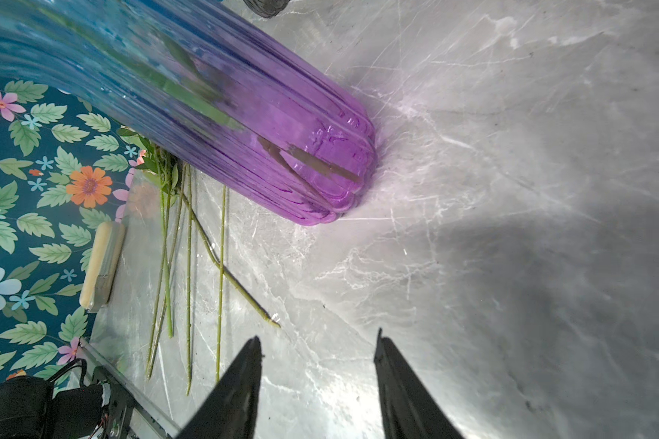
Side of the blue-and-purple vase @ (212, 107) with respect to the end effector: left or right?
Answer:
left
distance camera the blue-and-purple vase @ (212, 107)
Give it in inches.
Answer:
4.8in
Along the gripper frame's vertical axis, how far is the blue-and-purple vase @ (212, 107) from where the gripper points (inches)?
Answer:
2.9in up
